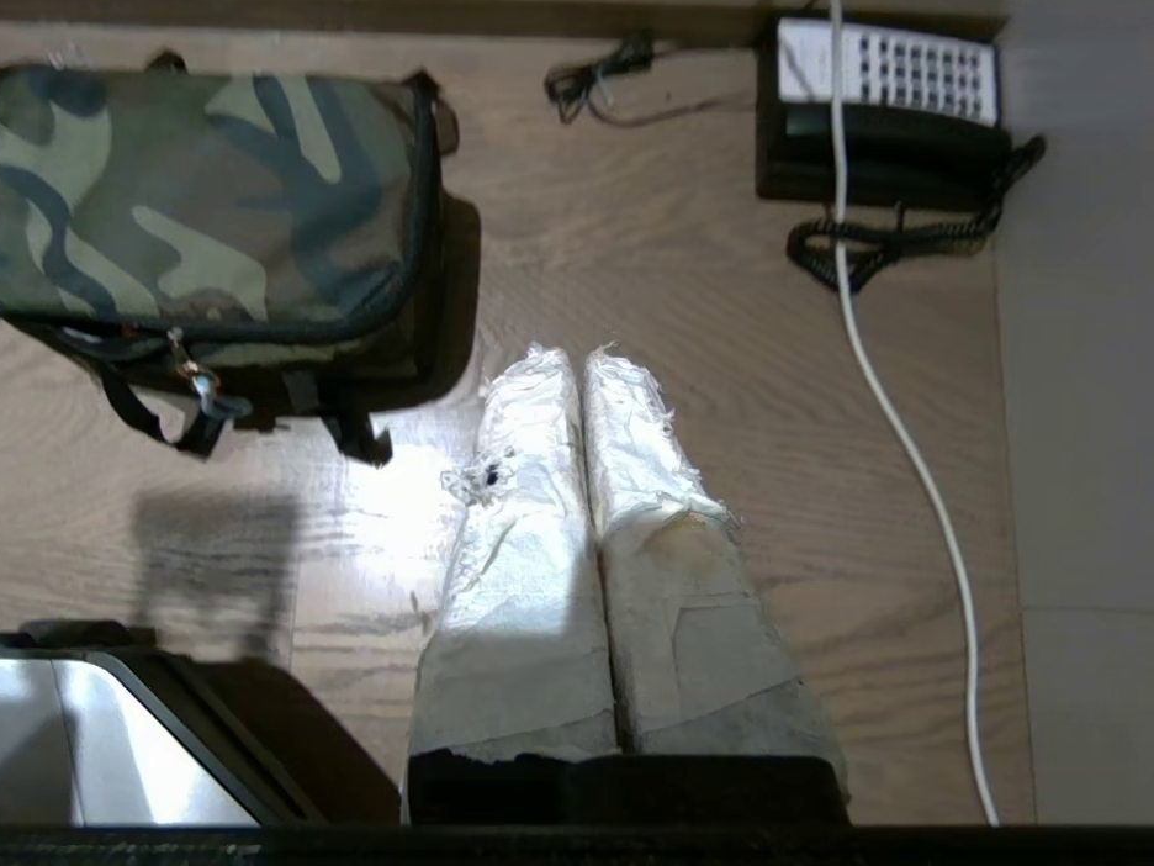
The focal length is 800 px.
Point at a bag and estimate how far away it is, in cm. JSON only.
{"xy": [200, 222], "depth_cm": 54.6}
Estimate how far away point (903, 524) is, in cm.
68.0
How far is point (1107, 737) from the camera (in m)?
0.57
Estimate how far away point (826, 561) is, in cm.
67.5
